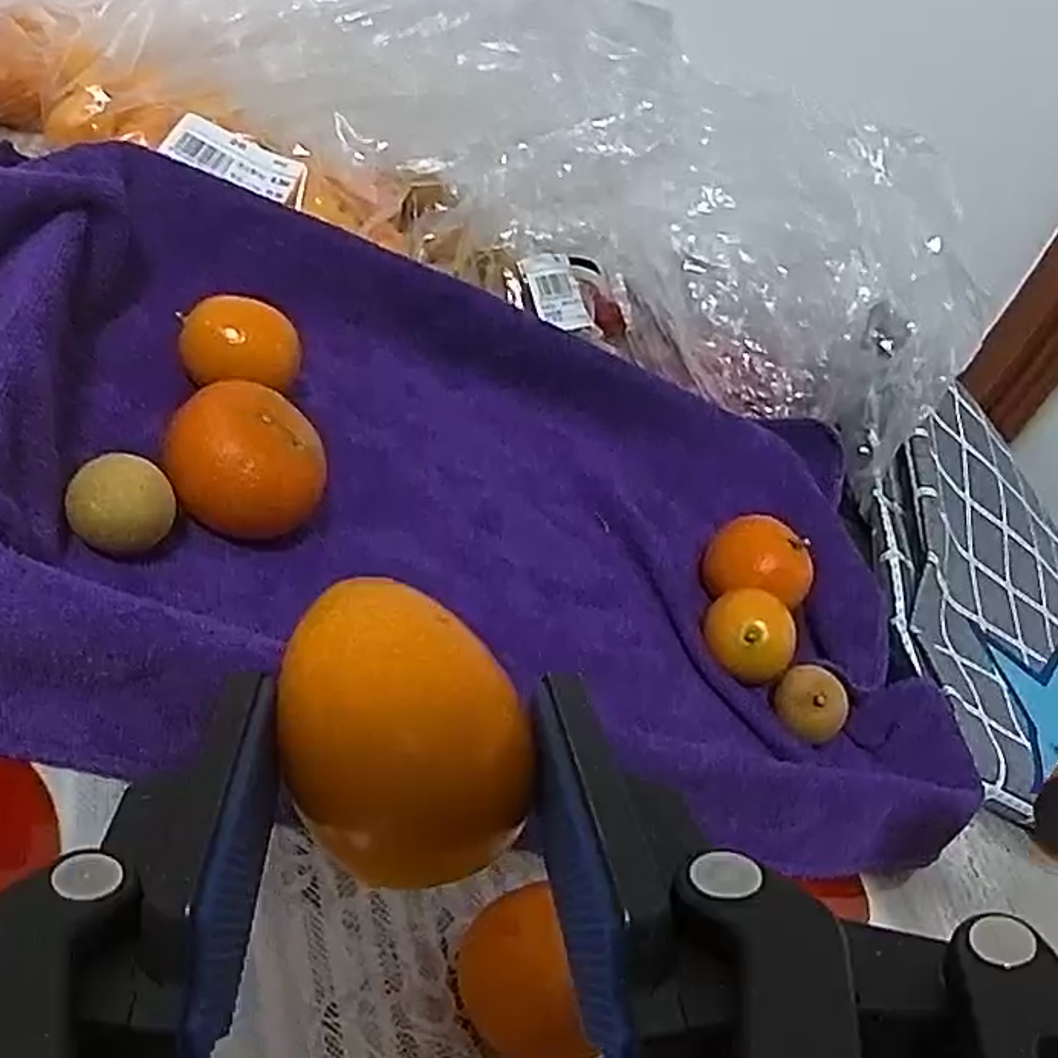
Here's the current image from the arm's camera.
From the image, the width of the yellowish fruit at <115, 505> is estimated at 2.6cm.
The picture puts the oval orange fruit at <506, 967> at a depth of 15.8cm.
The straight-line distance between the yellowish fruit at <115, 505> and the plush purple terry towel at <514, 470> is 17.1cm.
